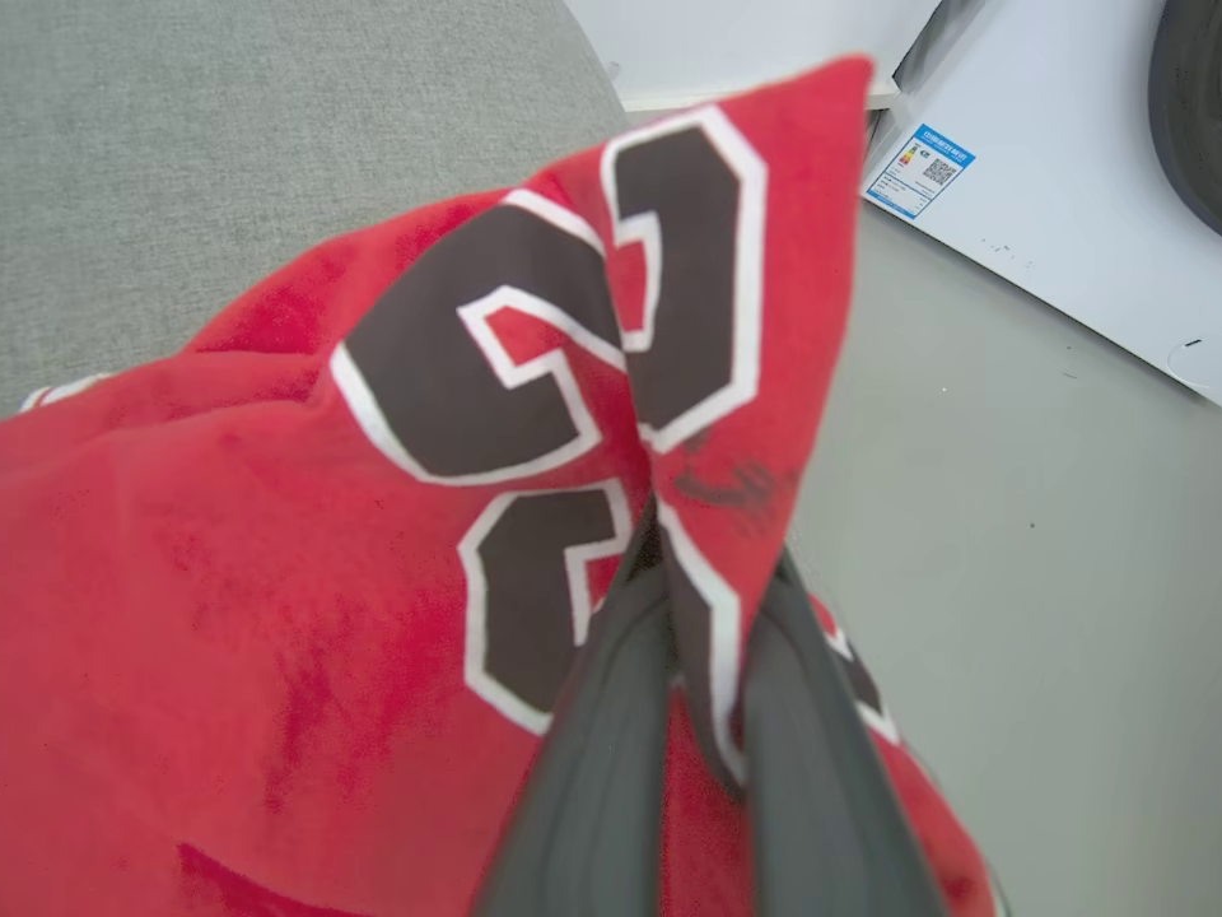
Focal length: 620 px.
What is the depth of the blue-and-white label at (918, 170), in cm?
70.3
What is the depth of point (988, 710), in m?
0.629
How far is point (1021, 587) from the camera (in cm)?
71.9
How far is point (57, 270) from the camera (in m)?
0.154
